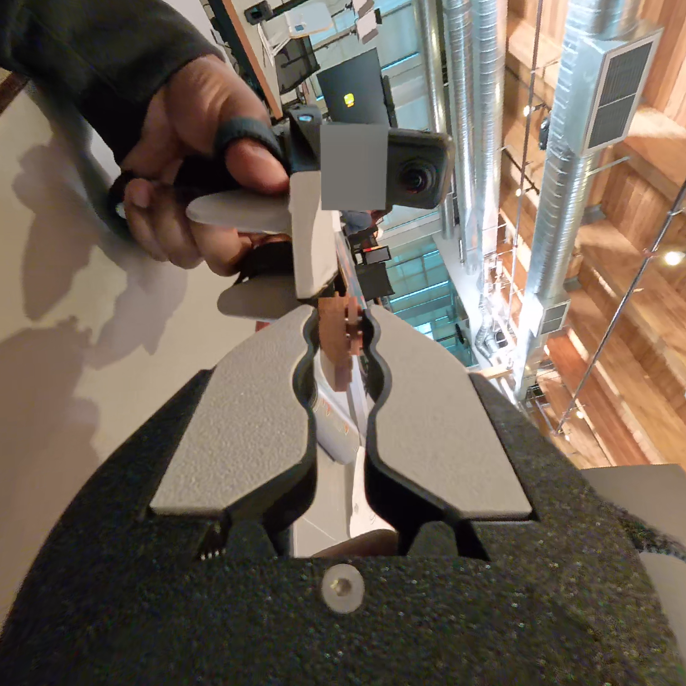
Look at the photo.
Q: What's the range from the camera to point (208, 218) in meters? Tell me briefly.
A: About 0.150 m from the camera.
Q: Looking at this photo, what's the depth of point (158, 301) in meters? Answer in a sentence.
A: I'd say 0.230 m.
Q: For this image, determine the depth of point (661, 41). Report lengths in meters. Tell me briefly.
A: Roughly 2.765 m from the viewpoint.
